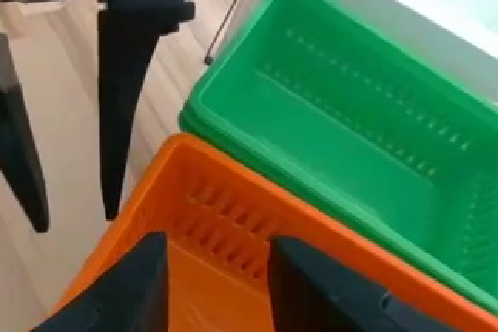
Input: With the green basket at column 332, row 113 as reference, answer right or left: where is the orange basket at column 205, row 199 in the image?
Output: left
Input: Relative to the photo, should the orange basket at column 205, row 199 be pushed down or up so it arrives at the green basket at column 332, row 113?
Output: up
